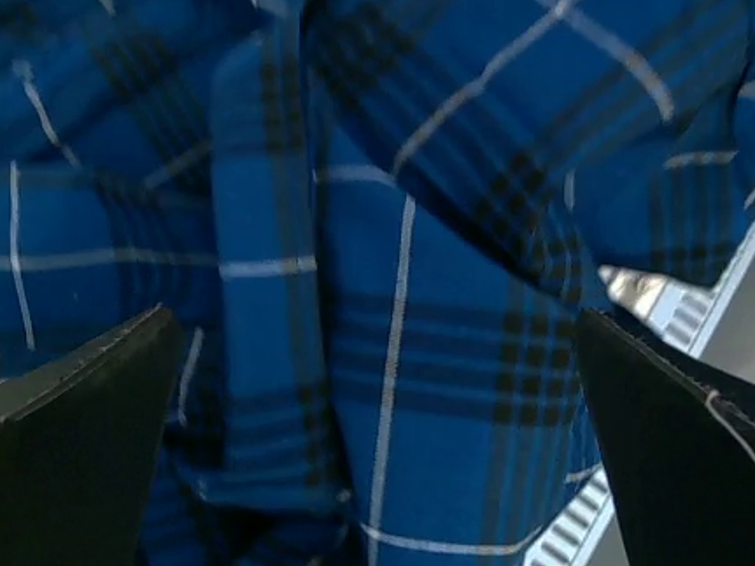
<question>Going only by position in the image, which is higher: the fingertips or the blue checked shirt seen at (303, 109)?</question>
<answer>The blue checked shirt seen at (303, 109)</answer>
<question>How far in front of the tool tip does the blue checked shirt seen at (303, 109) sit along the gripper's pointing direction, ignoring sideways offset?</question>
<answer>About 0.126 metres</answer>
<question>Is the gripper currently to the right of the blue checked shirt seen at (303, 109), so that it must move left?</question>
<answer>Yes</answer>
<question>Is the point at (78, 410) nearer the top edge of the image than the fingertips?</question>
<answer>No</answer>
